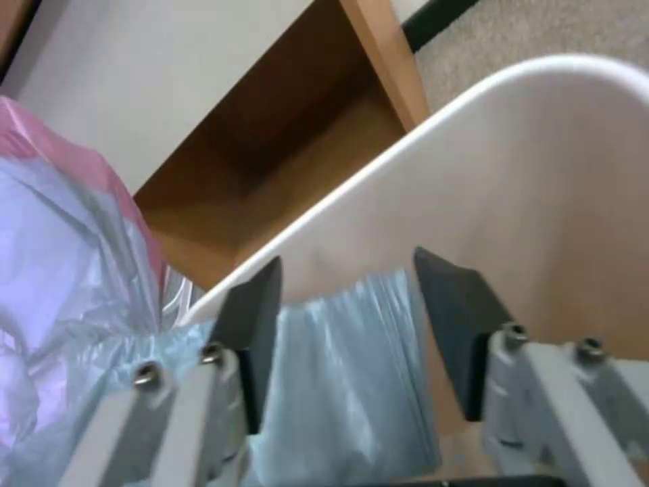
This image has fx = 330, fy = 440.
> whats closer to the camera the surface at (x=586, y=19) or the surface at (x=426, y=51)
surface at (x=586, y=19)
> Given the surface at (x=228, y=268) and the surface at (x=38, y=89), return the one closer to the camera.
surface at (x=38, y=89)
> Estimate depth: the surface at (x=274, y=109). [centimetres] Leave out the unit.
71.8
